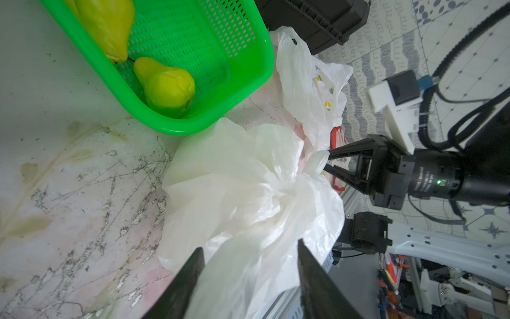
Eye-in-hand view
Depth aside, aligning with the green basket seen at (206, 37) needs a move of 0.086 meters left and 0.122 meters up.
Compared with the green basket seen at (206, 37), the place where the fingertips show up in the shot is lower.
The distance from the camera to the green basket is 0.344 meters.
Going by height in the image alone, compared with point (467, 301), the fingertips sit higher.
